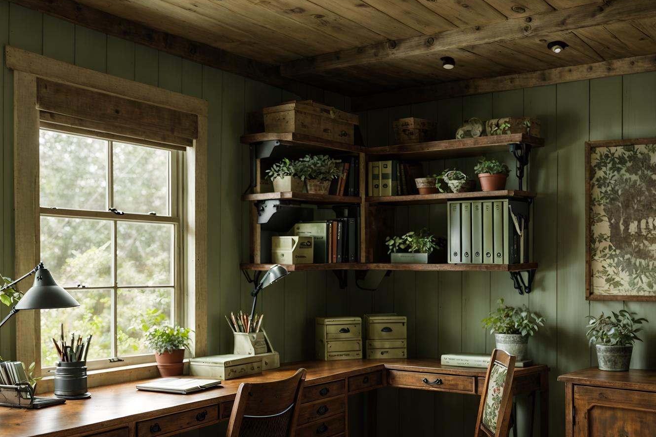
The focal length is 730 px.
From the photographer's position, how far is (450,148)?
170 inches

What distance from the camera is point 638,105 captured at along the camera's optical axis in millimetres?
4133

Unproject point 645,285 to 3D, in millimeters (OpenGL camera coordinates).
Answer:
(1761, -373, -4058)

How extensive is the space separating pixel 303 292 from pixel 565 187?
173cm

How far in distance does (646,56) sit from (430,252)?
162 centimetres

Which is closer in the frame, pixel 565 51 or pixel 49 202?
pixel 49 202

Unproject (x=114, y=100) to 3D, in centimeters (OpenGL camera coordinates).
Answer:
(-103, 57, -349)

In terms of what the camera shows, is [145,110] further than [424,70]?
No

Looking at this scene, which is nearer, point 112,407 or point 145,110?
point 112,407

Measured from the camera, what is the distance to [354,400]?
16.3ft

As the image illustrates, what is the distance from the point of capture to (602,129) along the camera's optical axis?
4.24 metres

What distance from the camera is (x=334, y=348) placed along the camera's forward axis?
4503 millimetres

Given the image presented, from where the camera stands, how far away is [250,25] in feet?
11.9

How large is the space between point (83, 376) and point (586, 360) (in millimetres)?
2790

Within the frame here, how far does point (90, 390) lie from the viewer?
129 inches

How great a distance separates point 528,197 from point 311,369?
159 centimetres

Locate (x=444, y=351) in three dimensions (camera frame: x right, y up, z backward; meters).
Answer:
(0.75, -0.87, -4.73)

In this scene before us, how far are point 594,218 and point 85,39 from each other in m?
2.93

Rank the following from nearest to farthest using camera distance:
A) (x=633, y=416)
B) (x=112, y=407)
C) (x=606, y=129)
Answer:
(x=112, y=407) → (x=633, y=416) → (x=606, y=129)

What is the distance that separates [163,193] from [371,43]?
139 cm

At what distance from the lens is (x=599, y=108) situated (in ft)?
13.9

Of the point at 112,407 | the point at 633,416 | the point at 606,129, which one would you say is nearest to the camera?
the point at 112,407

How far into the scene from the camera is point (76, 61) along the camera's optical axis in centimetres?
333
